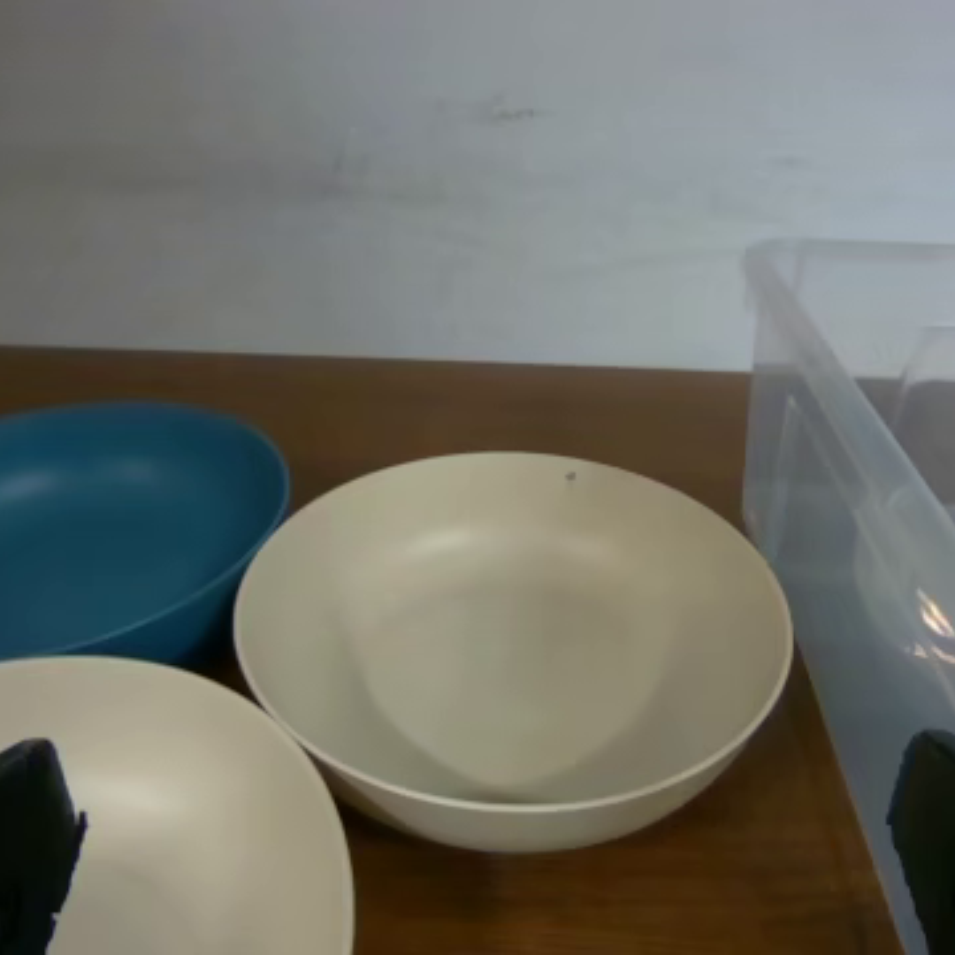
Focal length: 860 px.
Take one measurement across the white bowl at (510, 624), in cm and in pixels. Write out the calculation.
Actual size: about 18.4 cm
Edge pixels: (240, 652), (791, 652)
Apparent size = 791 - 240 = 551 px
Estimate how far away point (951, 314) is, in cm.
36.1
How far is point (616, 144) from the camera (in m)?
0.55
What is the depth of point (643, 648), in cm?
35.5
